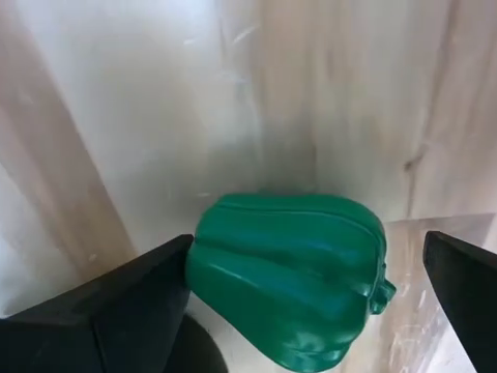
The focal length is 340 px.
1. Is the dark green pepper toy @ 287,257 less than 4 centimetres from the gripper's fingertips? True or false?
true
